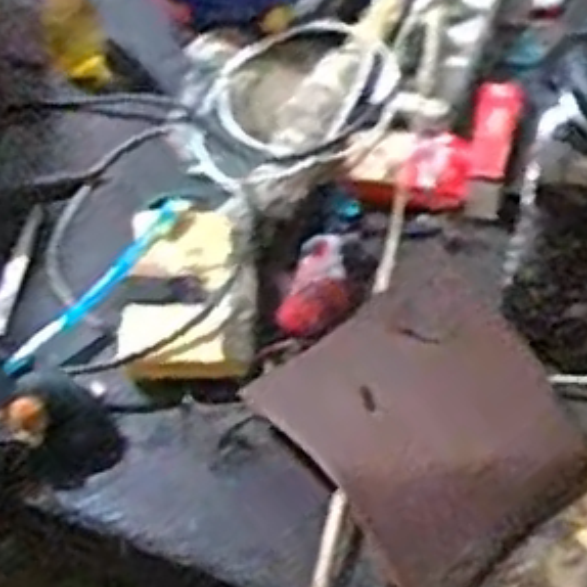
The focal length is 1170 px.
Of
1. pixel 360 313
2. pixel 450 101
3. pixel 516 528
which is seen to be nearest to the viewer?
pixel 516 528

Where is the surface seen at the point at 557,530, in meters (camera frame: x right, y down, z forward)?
(0.178, 0.160, 0.783)

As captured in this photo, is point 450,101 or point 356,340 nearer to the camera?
point 356,340

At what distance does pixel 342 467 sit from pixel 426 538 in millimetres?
75

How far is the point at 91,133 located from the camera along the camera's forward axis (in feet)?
3.256

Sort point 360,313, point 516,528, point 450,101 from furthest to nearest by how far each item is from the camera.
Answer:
point 450,101 > point 360,313 > point 516,528

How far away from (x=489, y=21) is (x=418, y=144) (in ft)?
0.463

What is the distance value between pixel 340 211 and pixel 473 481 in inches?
9.97

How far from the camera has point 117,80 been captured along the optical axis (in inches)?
40.21

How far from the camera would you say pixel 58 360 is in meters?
0.852

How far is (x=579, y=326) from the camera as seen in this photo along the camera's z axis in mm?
846

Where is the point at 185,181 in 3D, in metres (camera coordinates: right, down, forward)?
(-0.088, -0.091, 0.967)

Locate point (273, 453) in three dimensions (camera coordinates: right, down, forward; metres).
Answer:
(-0.014, 0.112, 0.817)

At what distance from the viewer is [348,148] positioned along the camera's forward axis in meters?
0.915

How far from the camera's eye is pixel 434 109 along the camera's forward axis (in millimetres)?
929

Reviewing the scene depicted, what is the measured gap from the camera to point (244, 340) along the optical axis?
848mm

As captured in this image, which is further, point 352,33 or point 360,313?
point 352,33

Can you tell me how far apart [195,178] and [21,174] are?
141 millimetres

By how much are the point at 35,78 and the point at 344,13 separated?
0.266 meters

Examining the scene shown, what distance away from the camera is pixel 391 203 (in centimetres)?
89.7

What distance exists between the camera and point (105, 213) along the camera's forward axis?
3.108 feet

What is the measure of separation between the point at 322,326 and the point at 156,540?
197mm

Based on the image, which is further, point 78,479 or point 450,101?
point 450,101
